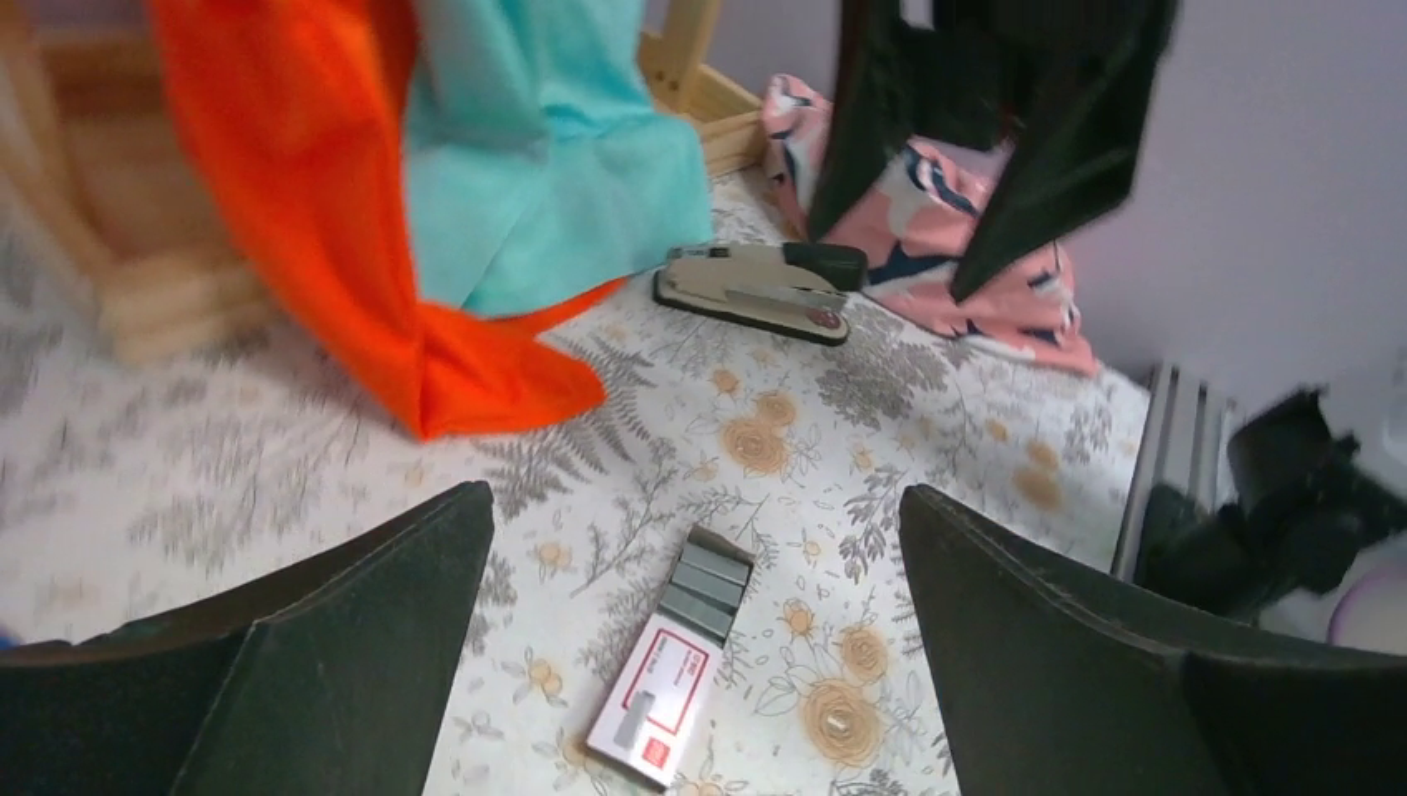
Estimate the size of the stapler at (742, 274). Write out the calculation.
Real size ≈ 13.7 cm
Edges: (667, 257), (847, 298)
Apparent size = sqrt((847 - 667)^2 + (298 - 257)^2) = 185 px
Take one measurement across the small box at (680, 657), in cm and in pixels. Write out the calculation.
Real size ≈ 3.7 cm
Edges: (641, 637), (713, 674)
Apparent size = sqrt((713 - 641)^2 + (674 - 637)^2) = 81 px
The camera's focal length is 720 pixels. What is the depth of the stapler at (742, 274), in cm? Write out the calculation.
Distance from the camera = focal length * real size / apparent size = 720 * 13.7 / 185 = 53.3 cm
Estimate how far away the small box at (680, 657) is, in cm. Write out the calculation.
Distance from the camera = focal length * real size / apparent size = 720 * 3.7 / 81 = 32.9 cm
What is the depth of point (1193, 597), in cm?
45.1
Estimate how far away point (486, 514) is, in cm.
14.9
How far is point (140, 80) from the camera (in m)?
0.464
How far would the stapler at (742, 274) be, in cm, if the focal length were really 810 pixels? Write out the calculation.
Distance from the camera = focal length * real size / apparent size = 810 * 13.7 / 185 = 60.0 cm
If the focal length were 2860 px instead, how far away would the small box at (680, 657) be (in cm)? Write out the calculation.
Distance from the camera = focal length * real size / apparent size = 2860 * 3.7 / 81 = 130.6 cm
